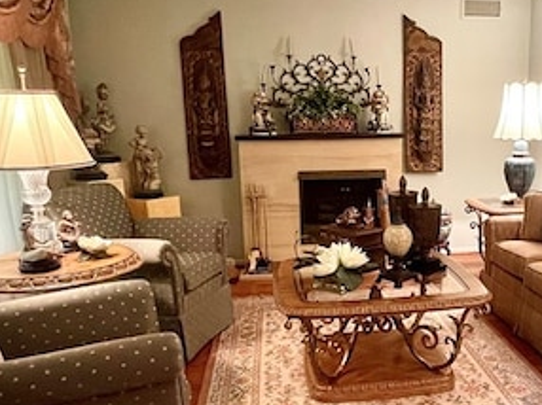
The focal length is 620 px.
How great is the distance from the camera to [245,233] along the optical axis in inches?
210

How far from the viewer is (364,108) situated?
17.5 feet

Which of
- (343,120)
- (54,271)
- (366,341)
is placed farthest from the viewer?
(343,120)

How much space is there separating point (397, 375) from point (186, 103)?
321 cm

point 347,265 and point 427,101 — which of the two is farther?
point 427,101

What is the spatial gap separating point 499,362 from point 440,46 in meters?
3.11

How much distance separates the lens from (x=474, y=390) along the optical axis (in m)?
2.82

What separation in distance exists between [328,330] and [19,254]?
1.67 meters

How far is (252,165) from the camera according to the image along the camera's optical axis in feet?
17.2

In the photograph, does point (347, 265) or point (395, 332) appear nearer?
point (347, 265)

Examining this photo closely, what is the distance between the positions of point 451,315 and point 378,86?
7.61 ft

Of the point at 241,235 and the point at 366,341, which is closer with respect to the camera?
the point at 366,341

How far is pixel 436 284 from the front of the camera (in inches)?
110

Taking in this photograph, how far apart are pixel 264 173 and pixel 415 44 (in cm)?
171

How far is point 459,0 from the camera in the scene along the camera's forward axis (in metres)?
5.22

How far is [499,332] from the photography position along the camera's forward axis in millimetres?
3554

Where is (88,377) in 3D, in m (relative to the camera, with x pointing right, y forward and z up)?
(-0.50, 1.84, -0.50)

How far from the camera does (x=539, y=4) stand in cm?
510

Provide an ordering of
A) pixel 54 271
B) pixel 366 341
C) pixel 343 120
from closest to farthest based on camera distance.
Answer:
pixel 54 271 → pixel 366 341 → pixel 343 120

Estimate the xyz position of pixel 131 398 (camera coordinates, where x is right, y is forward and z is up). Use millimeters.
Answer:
(-398, 1902, -585)

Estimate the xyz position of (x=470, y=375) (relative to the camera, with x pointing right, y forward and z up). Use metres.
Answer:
(1.02, 2.98, -0.88)

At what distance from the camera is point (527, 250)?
352 centimetres

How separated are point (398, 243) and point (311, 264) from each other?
501mm
